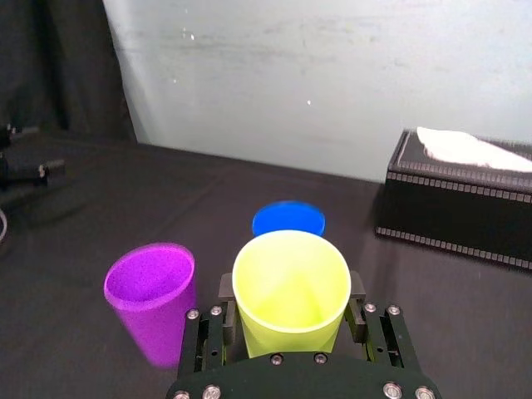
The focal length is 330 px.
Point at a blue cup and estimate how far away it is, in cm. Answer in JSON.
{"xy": [288, 220], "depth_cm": 31.8}
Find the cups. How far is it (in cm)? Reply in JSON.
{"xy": [292, 283], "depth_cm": 18.9}
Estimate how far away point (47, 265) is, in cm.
37.2
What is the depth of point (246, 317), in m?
0.152
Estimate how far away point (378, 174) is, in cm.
78.0
